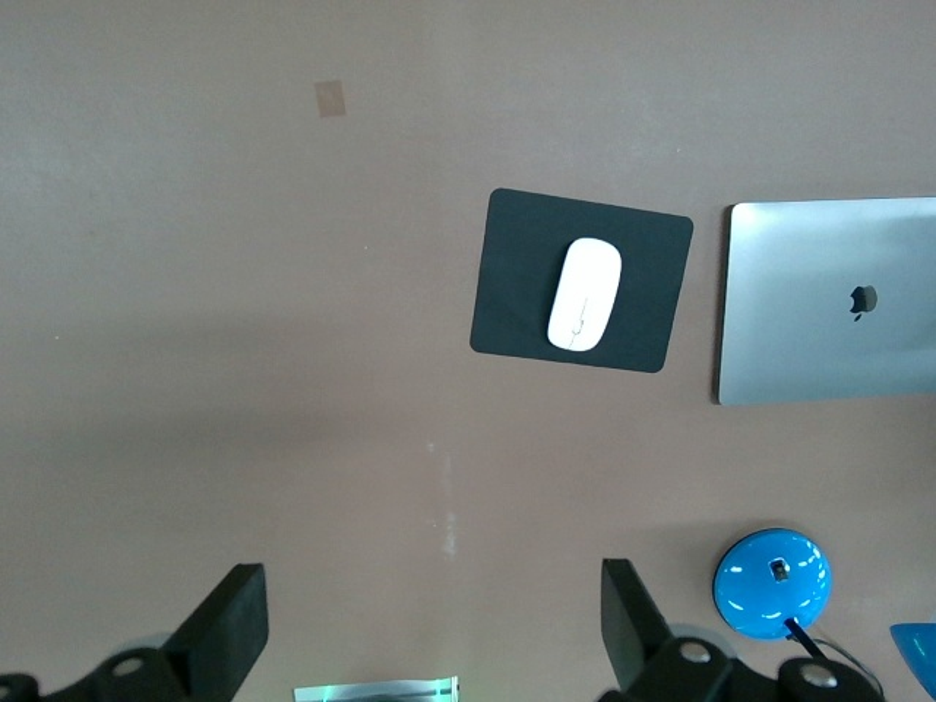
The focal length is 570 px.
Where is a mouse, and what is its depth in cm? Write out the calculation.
Pixel: (590, 278)
Endpoints: (572, 350), (599, 240)
Apparent size = √((599 - 572)² + (350 - 240)²) = 113 px
True size ≈ 11.1 cm
Depth = focal length · true size / apparent size = 570 · 11.1 / 113 = 56.0 cm
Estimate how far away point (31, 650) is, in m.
0.62
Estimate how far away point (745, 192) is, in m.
0.56
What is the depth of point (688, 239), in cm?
56.6
